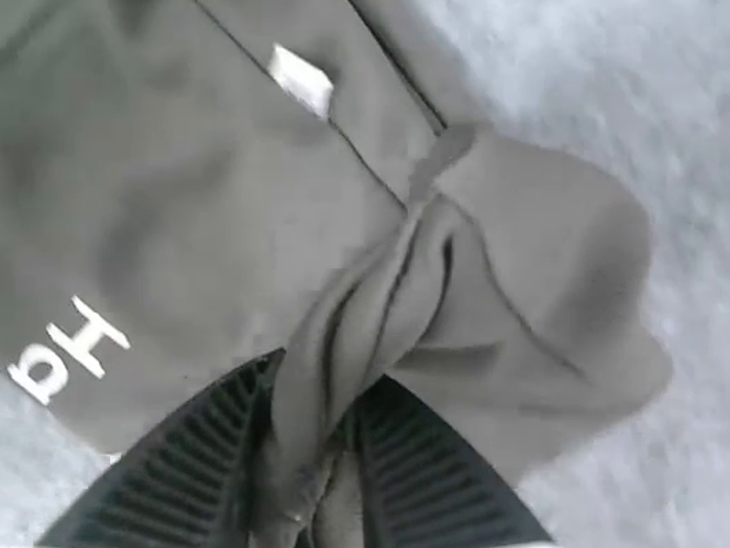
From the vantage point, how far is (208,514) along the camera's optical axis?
0.284 feet

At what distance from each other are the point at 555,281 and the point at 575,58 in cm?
6.9

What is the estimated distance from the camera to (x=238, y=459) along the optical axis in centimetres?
9.7

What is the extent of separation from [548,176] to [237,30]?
0.281ft

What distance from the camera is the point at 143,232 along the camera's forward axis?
0.157 meters

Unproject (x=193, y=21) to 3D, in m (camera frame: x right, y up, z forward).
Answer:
(-0.042, 0.062, 0.151)

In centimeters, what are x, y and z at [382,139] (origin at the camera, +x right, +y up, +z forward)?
(0.4, 3.4, 15.6)

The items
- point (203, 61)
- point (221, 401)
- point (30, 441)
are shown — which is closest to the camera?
point (221, 401)

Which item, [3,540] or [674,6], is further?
[3,540]

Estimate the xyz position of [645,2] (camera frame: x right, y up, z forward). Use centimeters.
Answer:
(7.8, 7.6, 17.8)

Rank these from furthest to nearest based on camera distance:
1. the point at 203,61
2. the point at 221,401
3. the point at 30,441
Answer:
the point at 30,441 > the point at 203,61 > the point at 221,401

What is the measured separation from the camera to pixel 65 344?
155mm

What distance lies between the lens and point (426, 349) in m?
0.158

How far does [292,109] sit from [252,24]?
0.074 ft

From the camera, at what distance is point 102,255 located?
15.5cm

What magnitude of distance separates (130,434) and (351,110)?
10.1 cm

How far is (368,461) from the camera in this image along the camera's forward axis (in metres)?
0.100

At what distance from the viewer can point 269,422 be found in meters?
0.111

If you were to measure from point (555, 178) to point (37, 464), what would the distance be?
196mm

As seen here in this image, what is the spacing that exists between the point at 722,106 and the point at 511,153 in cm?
7.8

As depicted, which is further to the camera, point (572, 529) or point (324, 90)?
point (572, 529)

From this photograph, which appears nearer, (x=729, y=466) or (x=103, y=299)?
(x=103, y=299)

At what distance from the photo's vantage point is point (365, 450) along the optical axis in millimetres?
103
